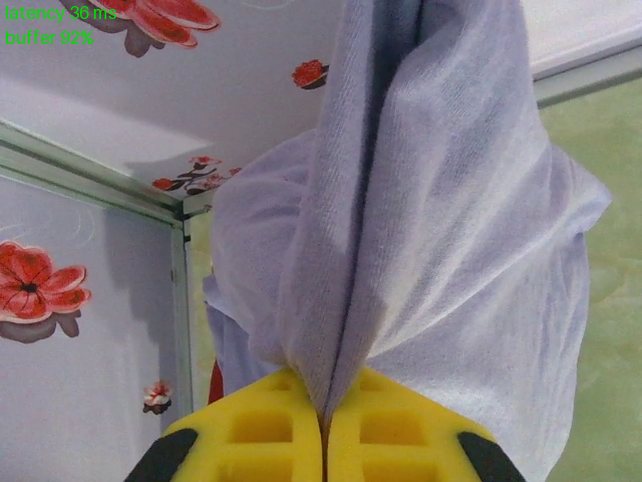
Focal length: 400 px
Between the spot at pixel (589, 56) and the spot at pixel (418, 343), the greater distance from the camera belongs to the spot at pixel (589, 56).
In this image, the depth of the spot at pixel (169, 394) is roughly 46.6 centimeters.
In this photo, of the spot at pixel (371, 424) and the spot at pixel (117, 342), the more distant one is the spot at pixel (117, 342).
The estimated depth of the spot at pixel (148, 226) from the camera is 49.5 centimeters.
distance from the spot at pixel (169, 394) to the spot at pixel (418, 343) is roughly 43.1 centimeters
